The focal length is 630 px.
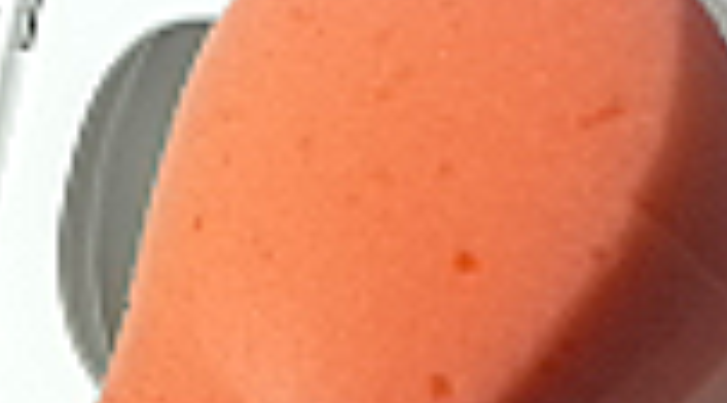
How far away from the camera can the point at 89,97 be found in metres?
0.349

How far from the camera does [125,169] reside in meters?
0.405

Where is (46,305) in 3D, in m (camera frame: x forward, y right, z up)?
(0.353, -0.191, -0.063)

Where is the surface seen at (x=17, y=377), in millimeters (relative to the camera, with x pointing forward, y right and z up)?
(354, -211, -109)

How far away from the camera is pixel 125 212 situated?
1.352ft

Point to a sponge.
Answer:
(464, 219)

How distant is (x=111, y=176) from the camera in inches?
15.64

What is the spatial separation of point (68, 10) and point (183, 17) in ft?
0.329

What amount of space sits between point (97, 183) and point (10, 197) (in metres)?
0.056

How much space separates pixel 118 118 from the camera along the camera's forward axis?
381 millimetres

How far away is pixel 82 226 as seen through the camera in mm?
384

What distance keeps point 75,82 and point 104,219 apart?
9.6 cm

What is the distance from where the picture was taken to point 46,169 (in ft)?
1.195

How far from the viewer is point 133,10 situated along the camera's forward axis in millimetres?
327
